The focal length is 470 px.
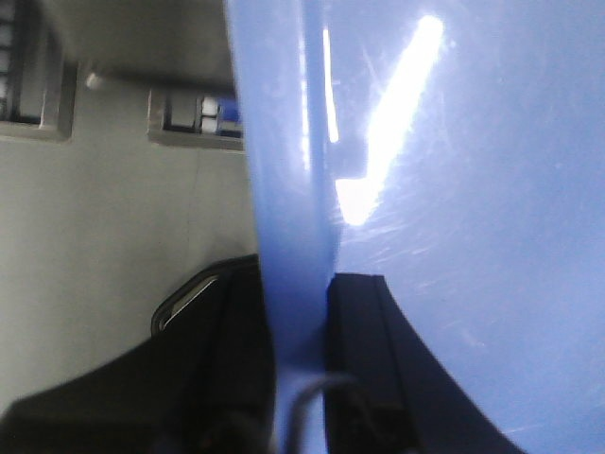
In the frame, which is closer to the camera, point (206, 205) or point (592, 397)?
point (592, 397)

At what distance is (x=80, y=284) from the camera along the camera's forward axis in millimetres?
1002

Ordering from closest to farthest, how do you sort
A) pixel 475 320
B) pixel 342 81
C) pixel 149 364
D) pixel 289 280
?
pixel 149 364
pixel 289 280
pixel 342 81
pixel 475 320

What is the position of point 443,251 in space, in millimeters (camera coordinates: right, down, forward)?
(56, 16, 171)

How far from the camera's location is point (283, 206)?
9.4 centimetres

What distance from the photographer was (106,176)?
97.6cm

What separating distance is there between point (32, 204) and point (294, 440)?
95.2 centimetres

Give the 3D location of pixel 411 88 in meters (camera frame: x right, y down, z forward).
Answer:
(0.037, -0.036, 0.144)

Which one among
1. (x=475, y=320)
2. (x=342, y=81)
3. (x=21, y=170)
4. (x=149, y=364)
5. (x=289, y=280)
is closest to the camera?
(x=149, y=364)

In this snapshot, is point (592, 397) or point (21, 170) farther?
point (21, 170)

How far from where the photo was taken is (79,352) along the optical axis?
1016 millimetres

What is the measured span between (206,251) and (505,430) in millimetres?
899

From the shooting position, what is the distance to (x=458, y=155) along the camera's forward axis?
15.8cm

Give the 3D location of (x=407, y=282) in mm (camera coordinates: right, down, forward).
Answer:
(43, 28, 170)

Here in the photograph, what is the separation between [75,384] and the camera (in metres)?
0.066

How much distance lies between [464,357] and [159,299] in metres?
0.946

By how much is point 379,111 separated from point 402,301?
0.073m

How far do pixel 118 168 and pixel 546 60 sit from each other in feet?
3.083

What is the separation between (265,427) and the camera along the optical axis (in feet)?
0.250

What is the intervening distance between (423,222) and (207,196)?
0.908 metres

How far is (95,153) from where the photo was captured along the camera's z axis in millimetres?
958

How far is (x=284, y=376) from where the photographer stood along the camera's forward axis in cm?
9.9

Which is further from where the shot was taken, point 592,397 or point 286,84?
point 592,397
